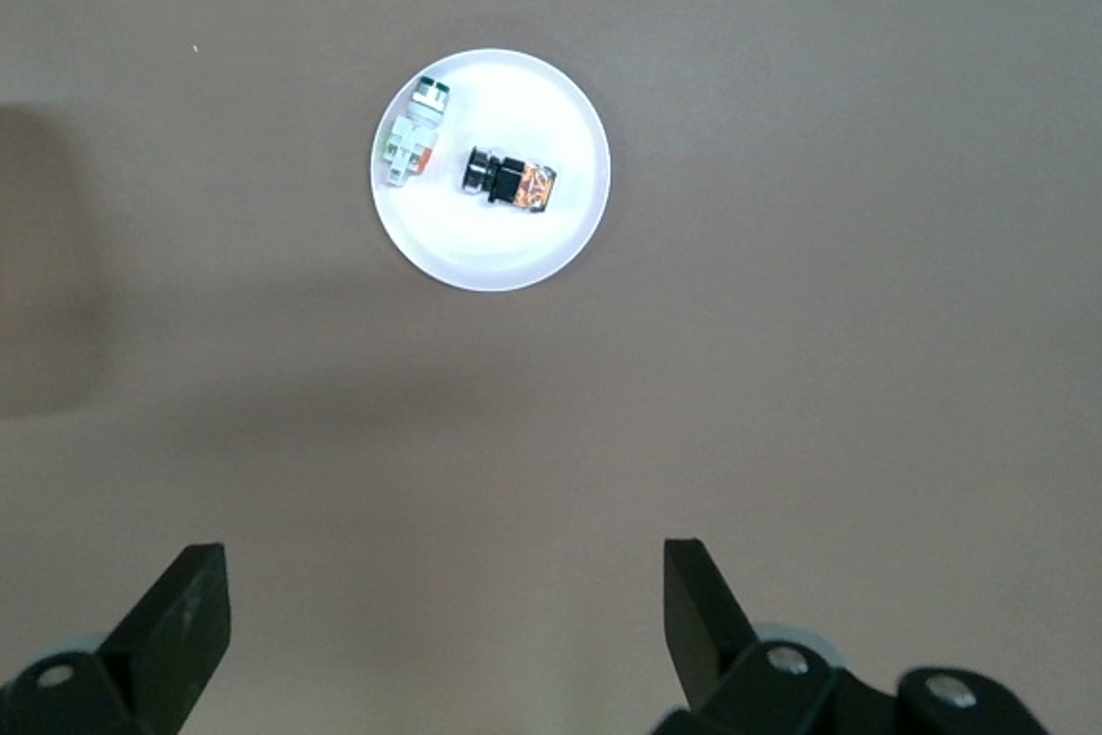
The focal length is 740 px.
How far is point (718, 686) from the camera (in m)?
0.107
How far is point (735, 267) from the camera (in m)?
0.589
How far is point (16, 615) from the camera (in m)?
0.654
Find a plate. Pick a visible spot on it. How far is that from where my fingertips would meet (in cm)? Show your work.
Where the fingertips would meet: pixel (445, 556), depth ≈ 16.4 cm
Plate: pixel (513, 106), depth ≈ 57.3 cm
Ahead = object depth - fingertip depth = 57.3 - 16.4 = 40.9 cm
Right of the fingertips ≈ 2.6 cm
Down from the fingertips ≈ -19.9 cm
Total distance = sqrt(ahead^2 + right^2 + down^2) = sqrt(40.9^2 + 2.6^2 + (-19.9)^2) = 45.6 cm
